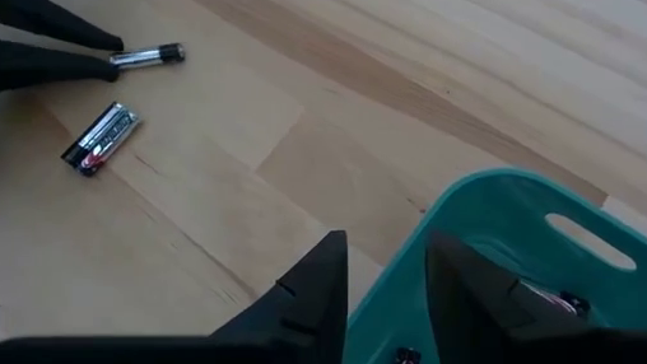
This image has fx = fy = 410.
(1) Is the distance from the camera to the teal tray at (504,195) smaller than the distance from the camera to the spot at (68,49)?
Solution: Yes.
